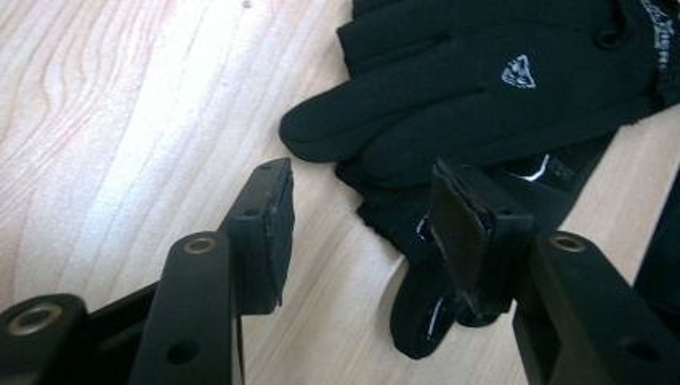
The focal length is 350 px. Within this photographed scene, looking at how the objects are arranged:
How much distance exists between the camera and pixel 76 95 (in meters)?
0.149

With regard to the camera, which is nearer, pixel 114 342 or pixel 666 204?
pixel 114 342

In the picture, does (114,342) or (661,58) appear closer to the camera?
(114,342)

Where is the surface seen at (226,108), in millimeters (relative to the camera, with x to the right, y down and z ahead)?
(-51, -38, 157)

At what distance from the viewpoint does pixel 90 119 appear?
148mm

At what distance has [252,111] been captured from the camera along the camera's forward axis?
158 millimetres

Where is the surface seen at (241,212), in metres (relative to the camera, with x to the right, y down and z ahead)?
(-0.023, 0.005, 0.080)

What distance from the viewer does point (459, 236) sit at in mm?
91

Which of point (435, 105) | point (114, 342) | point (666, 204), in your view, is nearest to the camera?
point (114, 342)

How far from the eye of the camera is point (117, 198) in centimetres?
14.6

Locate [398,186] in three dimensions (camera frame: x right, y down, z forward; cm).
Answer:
(2.5, -0.3, 14.9)

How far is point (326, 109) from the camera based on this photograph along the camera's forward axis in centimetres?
14.5

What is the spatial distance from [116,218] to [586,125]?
0.690ft

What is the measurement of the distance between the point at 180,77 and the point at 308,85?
0.189 feet

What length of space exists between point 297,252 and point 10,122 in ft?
0.430

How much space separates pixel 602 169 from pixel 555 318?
6.22 inches

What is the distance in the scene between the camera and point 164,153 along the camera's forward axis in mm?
151

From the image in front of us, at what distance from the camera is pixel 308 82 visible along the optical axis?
164mm

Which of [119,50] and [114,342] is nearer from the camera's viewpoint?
[114,342]

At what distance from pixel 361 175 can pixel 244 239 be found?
80 mm

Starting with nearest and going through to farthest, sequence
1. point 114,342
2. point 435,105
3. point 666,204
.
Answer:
point 114,342
point 435,105
point 666,204

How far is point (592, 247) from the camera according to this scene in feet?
0.233

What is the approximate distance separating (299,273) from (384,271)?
0.038 m
